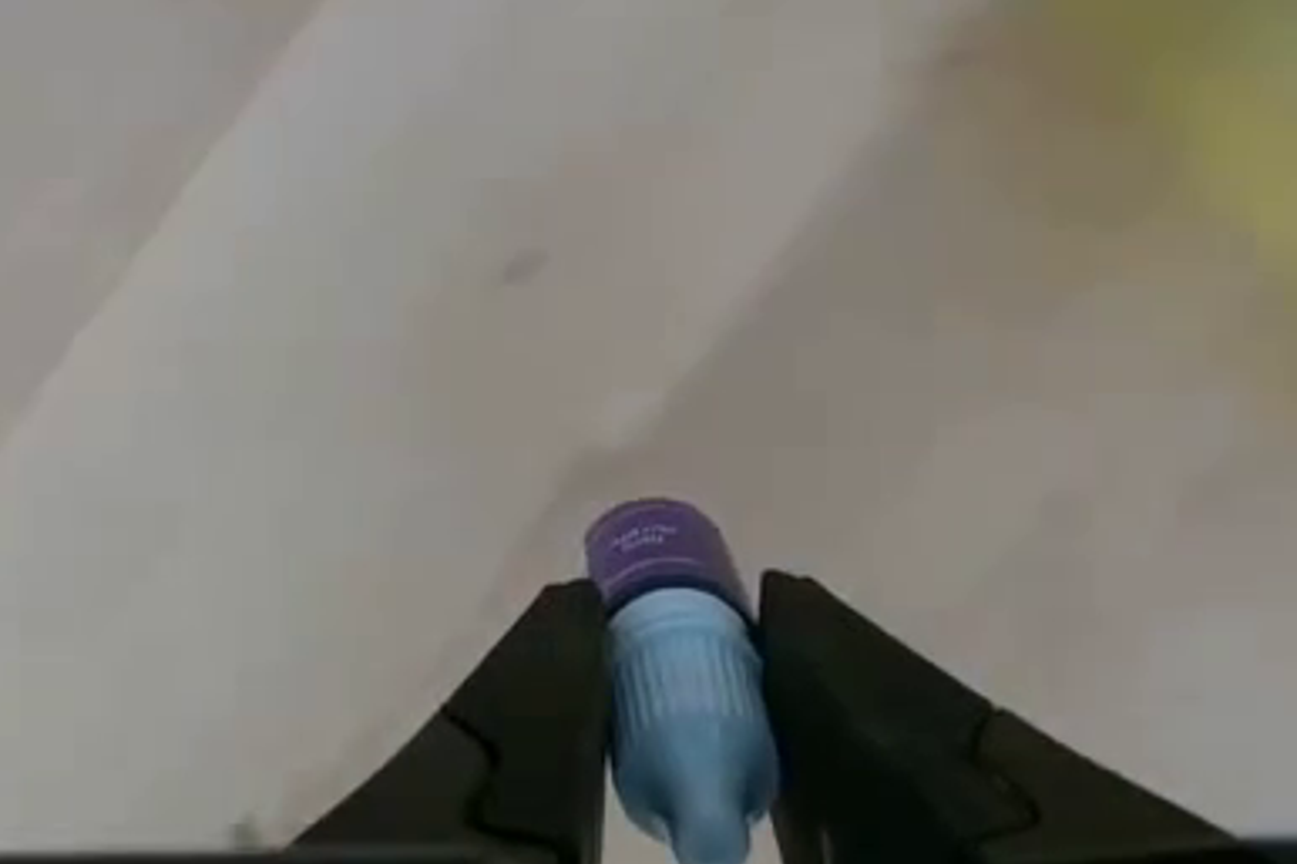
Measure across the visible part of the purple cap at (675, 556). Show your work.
Real size ≈ 1.4 cm
Edges: (586, 556), (730, 556)
Apparent size = 730 - 586 = 144 px
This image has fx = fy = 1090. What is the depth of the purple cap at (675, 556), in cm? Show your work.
Depth = focal length * real size / apparent size = 1090 * 1.4 / 144 = 10.6 cm
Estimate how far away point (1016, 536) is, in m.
0.213
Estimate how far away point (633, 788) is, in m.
0.085
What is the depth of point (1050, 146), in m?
0.198
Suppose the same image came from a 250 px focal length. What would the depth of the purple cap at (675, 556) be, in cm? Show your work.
Depth = focal length * real size / apparent size = 250 * 1.4 / 144 = 2.4 cm
